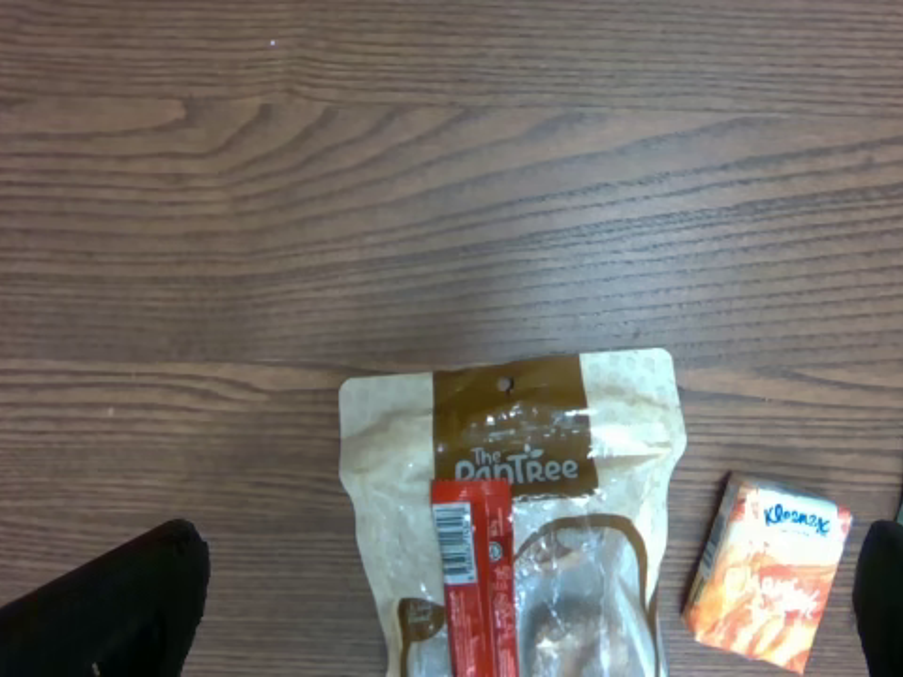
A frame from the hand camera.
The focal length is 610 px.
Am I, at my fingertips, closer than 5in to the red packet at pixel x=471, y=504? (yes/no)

No

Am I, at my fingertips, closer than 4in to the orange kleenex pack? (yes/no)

No

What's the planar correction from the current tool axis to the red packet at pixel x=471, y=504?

Left by 0.8in; down by 4.0in

